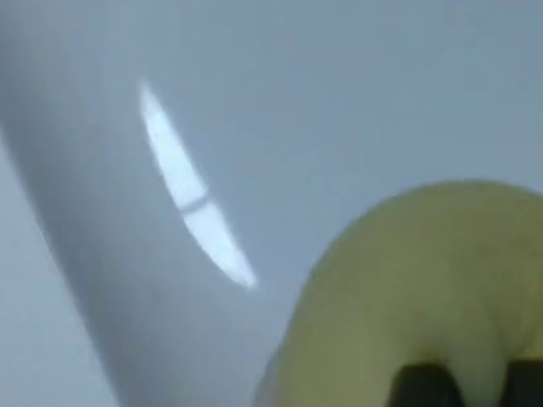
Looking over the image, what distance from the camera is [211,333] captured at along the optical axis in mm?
312

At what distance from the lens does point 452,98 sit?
0.281 meters

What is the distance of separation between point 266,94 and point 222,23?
22 mm

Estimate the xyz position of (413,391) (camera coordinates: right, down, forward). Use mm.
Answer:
(13, 17, 107)

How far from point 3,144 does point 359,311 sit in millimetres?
220

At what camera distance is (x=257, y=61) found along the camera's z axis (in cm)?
30.3

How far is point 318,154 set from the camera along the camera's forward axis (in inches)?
11.69

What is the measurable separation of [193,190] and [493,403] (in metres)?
0.212

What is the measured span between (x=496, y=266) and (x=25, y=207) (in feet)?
0.733

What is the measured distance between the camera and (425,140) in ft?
0.933

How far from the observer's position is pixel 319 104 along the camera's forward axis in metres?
0.296

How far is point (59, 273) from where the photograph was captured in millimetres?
334

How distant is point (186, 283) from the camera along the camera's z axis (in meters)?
0.314

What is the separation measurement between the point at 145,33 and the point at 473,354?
200 mm

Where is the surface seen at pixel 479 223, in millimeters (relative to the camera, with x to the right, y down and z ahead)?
(25, 2, 142)

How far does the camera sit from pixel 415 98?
0.935ft

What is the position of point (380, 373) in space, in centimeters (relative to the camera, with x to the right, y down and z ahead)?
(1.3, 2.0, 13.8)
